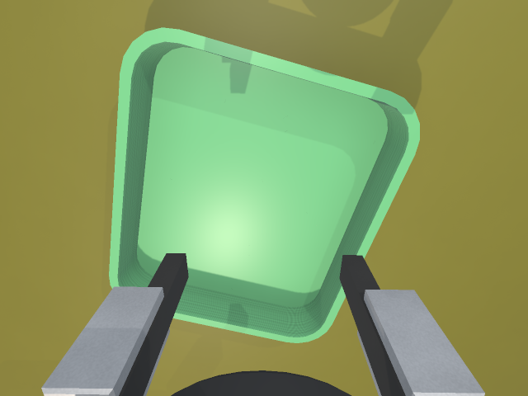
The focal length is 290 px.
- Report the tray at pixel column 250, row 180's offset above or below the gripper's aim line in the end effector's frame. Measure in meters.
- That's 0.006 metres up, gripper frame.
- Report the spot at pixel column 10, row 94's offset above or below the gripper's aim line in the end effector's frame. Measure in meters.
- That's 0.079 metres up, gripper frame.
- Report the spot at pixel column 445, row 311's offset above or below the gripper's aim line in the end effector's frame. Measure in meters.
- That's 0.149 metres down, gripper frame.
- Report the spot at pixel column 36, row 331's offset above or below the gripper's aim line in the end effector's frame. Measure in meters.
- That's 0.193 metres down, gripper frame.
- How far ahead along the tool axis is the spot at pixel column 36, row 331 from the TCP (meters)?
- That'd be 0.126 metres.
- Give the depth of the tray relative to the camera. Measure in meters.
- Around 0.260 metres.
- Along the approach direction, how far must the gripper still advance to reach the spot at pixel column 445, row 311 (meters)?
- Close to 0.117 metres.
- What is the projected distance from the fingertips to the spot at pixel column 10, row 94 along the approach direction (meters)?
- Something like 0.124 metres.
